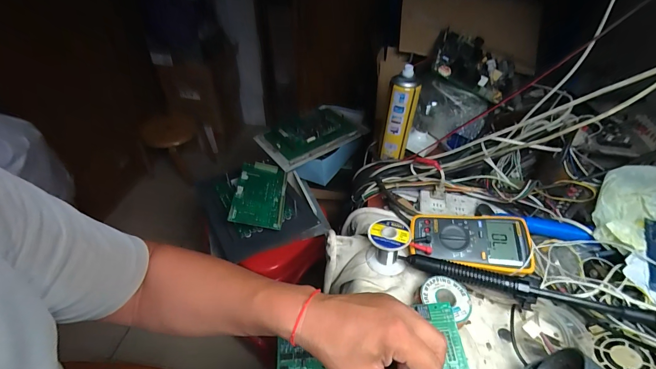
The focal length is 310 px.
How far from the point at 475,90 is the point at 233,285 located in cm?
65.5

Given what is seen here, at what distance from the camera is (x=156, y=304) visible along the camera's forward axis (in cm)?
32.1

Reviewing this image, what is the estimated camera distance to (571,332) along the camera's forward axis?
411 mm

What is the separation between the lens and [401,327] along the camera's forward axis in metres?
0.254

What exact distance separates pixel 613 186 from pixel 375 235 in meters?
0.401

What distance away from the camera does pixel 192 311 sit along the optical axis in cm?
31.7

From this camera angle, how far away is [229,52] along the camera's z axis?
1375 mm

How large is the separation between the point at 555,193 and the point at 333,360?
54.5cm

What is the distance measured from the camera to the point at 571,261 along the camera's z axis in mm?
493

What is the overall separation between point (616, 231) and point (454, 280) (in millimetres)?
252

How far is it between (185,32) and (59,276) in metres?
1.246

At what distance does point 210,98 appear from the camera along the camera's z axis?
145.0 cm

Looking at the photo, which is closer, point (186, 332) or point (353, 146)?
point (186, 332)

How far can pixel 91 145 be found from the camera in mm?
1382

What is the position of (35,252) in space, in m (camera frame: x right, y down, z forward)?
(-0.216, 0.051, 0.225)

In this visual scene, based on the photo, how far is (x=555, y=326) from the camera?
42.3cm

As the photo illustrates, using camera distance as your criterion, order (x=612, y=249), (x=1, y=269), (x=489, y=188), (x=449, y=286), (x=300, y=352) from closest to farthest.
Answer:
(x=1, y=269), (x=300, y=352), (x=449, y=286), (x=612, y=249), (x=489, y=188)

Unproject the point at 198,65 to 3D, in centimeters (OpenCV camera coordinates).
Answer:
(-56.2, -51.9, 132.5)

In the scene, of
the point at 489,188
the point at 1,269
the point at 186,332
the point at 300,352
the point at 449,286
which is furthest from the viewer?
the point at 489,188

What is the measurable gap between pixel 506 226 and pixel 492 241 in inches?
1.33

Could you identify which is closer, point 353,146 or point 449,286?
point 449,286

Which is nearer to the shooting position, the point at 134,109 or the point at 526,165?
the point at 526,165

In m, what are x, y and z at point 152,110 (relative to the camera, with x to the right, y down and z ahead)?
(-0.829, -0.349, 1.439)
